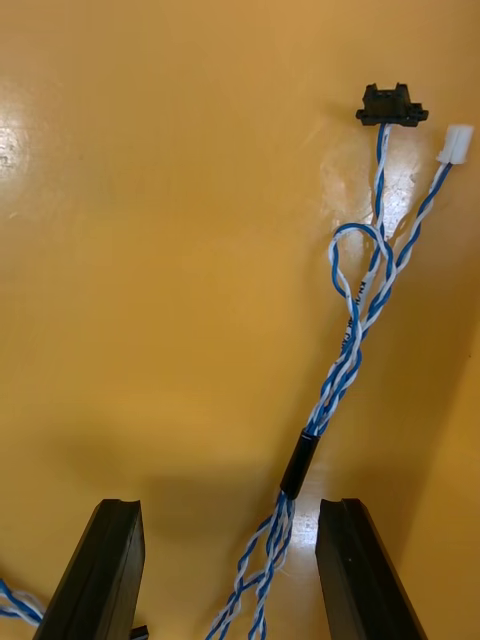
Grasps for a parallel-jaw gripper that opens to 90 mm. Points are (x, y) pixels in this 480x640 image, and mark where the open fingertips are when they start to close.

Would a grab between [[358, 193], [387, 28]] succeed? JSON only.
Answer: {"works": true}

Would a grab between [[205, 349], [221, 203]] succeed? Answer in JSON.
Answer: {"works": false, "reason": "misses"}

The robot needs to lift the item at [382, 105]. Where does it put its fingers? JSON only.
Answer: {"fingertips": [[367, 177], [394, 50]]}

